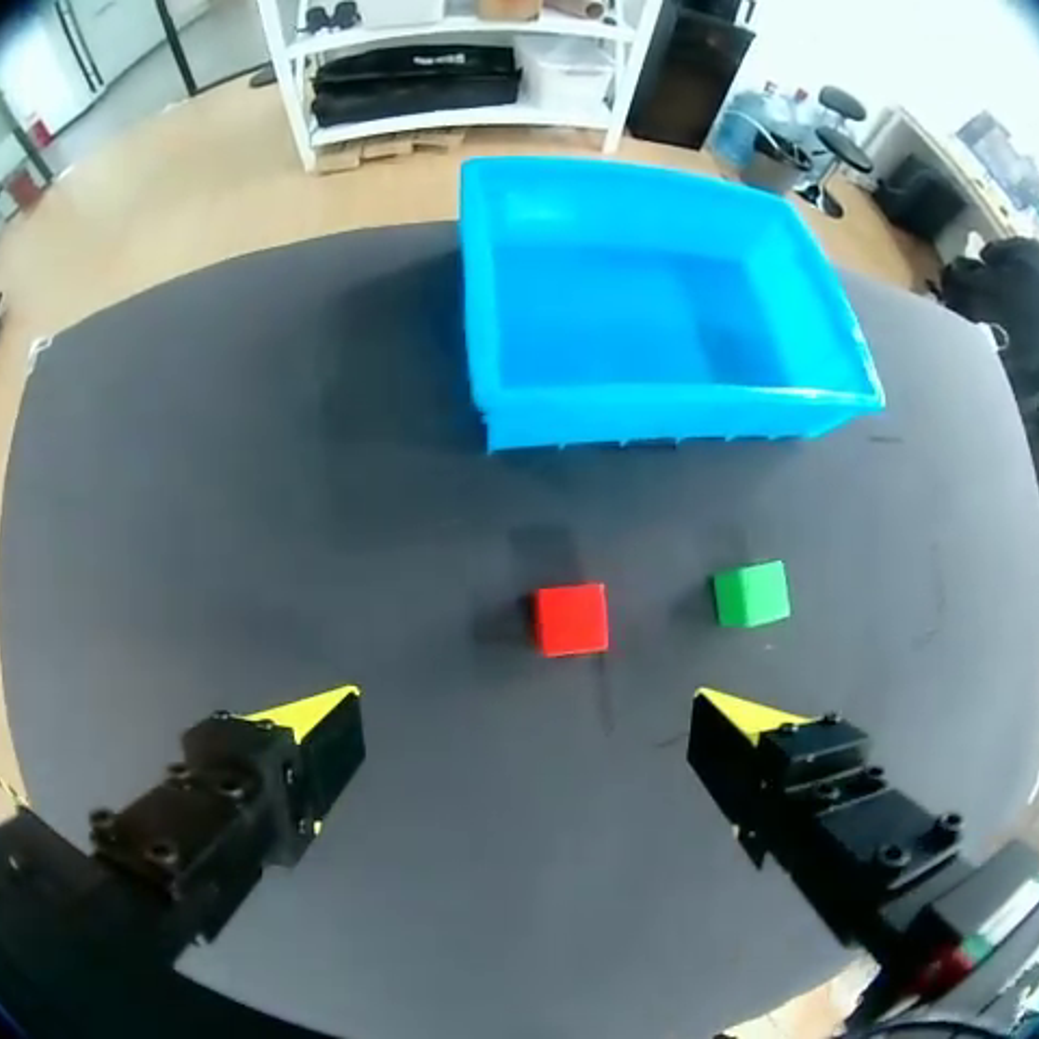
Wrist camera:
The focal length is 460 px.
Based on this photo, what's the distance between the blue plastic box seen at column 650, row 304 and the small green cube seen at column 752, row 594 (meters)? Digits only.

0.189

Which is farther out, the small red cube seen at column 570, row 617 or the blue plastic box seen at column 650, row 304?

blue plastic box

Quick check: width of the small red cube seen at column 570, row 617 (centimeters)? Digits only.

3.3

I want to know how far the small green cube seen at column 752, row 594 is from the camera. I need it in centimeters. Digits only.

20.7

